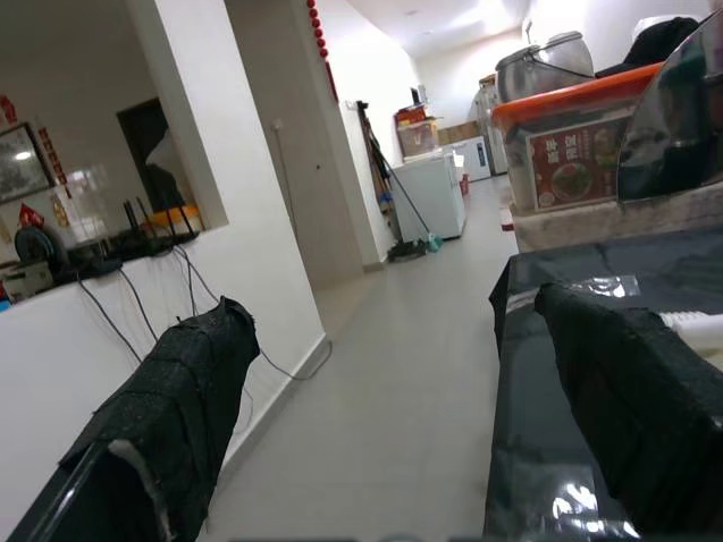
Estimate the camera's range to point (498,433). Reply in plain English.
Depth: 15.6 inches.

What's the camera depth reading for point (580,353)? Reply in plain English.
Depth: 3.3 inches.

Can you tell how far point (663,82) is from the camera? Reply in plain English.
It's roughly 39.6 inches from the lens.

